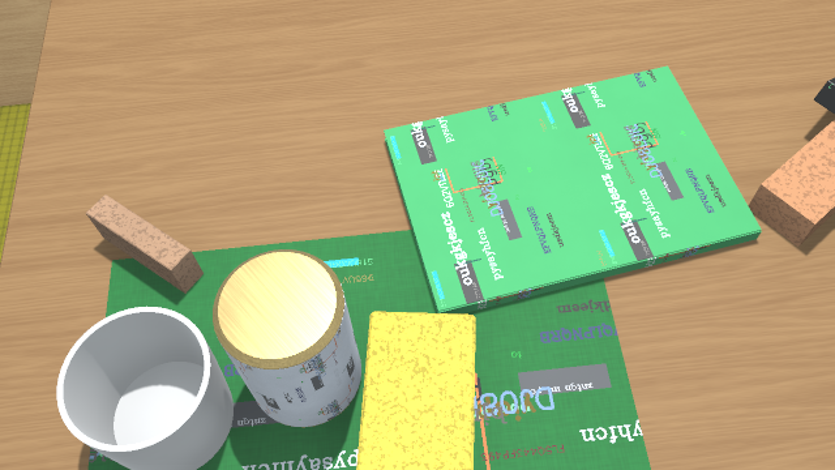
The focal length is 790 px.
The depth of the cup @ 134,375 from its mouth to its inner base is 7.0 cm.
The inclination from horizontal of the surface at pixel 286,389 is 90 deg.
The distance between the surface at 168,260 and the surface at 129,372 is 7.8 cm.
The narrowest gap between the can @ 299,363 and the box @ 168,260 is 7.4 cm.
